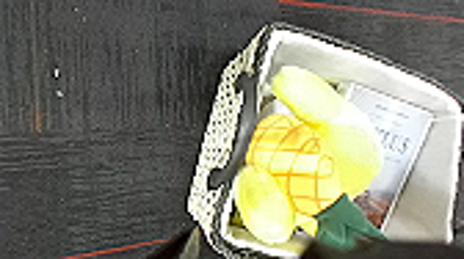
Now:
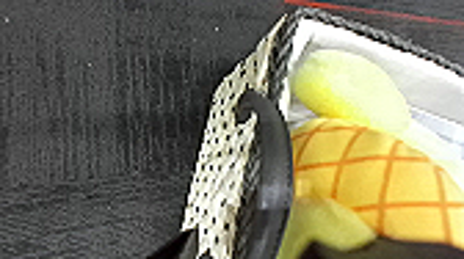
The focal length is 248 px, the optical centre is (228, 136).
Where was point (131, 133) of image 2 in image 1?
[164, 99]
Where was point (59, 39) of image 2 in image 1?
[117, 33]
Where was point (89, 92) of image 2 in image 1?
[137, 70]
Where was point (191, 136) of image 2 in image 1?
[205, 102]
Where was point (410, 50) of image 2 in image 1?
[348, 48]
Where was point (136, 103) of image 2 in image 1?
[168, 78]
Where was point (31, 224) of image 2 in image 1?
[104, 154]
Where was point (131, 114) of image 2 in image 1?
[164, 85]
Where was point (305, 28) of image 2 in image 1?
[276, 36]
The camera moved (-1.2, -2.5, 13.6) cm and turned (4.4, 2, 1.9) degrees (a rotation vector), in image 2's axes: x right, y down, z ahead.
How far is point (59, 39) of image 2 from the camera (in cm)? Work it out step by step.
Same point in image 1: (117, 33)
Lens distortion: small
Corrected for the turn = (117, 33) rotated by (-4.4, -2, -1.9) degrees = (107, 57)
Disparity in x = 107 - 59 = 48 px
Pixels from centre = 107 - 228 = -121 px
Depth = (focal length · move right - pixels from centre · move ahead) / disparity = (248 · (-1.2) - (-121) · 13.6) / 48 = (-297.6 - (-1645.6)) / 48 = 1348 / 48 = 28.1 cm
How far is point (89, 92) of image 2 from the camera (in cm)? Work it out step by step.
Same point in image 1: (137, 70)
Lens distortion: small
Corrected for the turn = (137, 70) rotated by (-4.4, -2, -1.9) degrees = (127, 92)
Disparity in x = 127 - 89 = 38 px
Pixels from centre = 127 - 228 = -101 px
Depth = (focal length · move right - pixels from centre · move ahead) / disparity = (248 · (-1.2) - (-101) · 13.6) / 38 = (-297.6 - (-1373.6)) / 38 = 1076 / 38 = 28.3 cm
